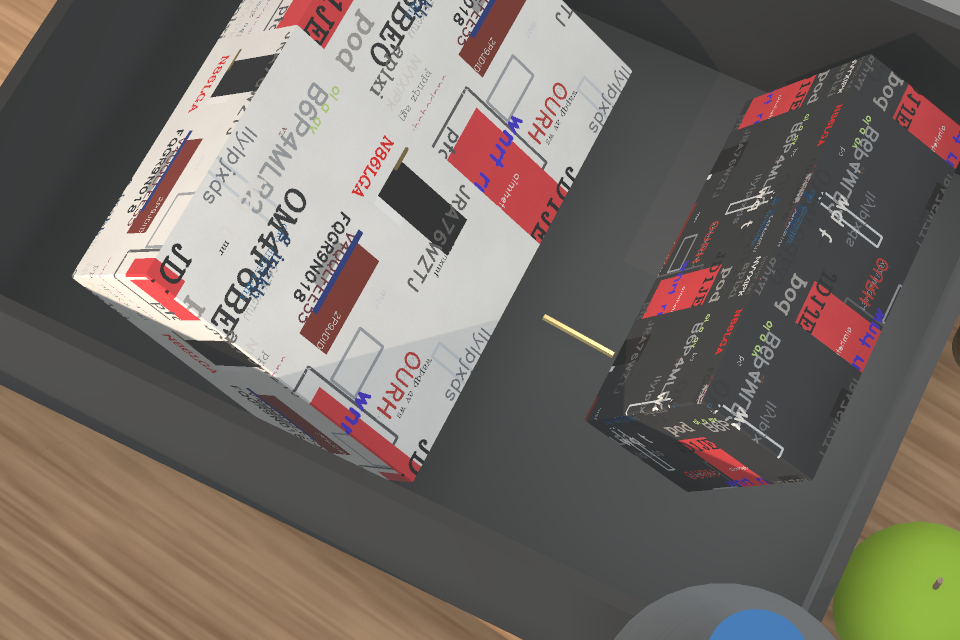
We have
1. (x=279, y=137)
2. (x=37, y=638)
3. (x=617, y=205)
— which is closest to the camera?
(x=279, y=137)

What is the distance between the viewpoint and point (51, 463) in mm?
957

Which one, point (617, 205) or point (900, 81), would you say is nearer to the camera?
point (900, 81)

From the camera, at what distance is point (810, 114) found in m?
0.92

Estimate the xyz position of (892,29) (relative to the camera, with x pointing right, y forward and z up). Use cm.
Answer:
(18.0, 92.8, 12.7)

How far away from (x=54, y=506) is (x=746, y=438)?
31.4 cm

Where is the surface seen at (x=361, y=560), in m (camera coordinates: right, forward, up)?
(-0.052, 0.939, -0.106)

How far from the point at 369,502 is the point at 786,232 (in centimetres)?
20.4

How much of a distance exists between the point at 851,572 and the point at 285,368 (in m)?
0.25

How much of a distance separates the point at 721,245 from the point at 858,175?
6.6 centimetres

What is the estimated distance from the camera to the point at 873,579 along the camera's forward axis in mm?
875

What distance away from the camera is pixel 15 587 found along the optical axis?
935 mm

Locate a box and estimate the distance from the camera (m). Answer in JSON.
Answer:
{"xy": [780, 281], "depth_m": 0.869}

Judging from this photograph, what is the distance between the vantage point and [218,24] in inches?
40.90

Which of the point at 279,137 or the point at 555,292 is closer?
the point at 279,137

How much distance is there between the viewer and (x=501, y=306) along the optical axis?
93.1cm

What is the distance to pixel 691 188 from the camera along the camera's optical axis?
100.5 cm

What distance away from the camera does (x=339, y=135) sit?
0.88 m
